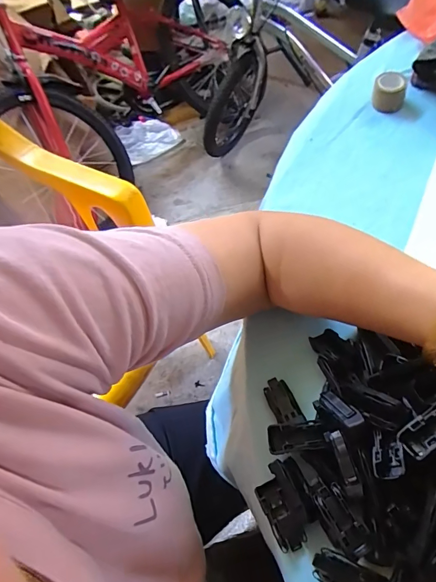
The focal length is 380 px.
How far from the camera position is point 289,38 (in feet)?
4.556

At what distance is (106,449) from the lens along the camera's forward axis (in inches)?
8.61

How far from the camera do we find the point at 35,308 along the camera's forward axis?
0.199 meters

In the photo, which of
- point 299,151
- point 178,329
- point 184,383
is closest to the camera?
point 178,329

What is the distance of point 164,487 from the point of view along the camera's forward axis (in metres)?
0.260

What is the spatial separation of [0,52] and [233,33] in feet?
2.493

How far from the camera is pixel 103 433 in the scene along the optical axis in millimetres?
218

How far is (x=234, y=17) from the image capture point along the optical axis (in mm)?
1301

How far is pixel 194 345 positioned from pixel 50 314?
1.050m

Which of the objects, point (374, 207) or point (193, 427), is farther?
point (193, 427)

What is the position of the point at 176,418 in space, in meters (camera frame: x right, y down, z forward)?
(-0.062, 0.207, 0.593)

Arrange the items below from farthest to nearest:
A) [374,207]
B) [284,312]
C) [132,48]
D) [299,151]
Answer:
[132,48] → [299,151] → [374,207] → [284,312]

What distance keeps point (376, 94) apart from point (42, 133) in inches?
54.93

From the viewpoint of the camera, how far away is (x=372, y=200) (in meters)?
0.393

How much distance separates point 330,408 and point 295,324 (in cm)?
8.6

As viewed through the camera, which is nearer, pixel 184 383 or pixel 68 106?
pixel 184 383

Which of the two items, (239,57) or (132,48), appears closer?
(239,57)

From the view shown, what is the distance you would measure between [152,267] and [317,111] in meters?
0.359

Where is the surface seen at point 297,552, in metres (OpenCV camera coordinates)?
(0.054, 0.182, 0.233)

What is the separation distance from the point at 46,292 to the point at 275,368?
0.603ft

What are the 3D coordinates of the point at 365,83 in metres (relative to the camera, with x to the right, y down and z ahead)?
(0.190, -0.254, 0.496)

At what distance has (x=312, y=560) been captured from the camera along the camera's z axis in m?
0.227

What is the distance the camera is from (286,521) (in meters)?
0.243
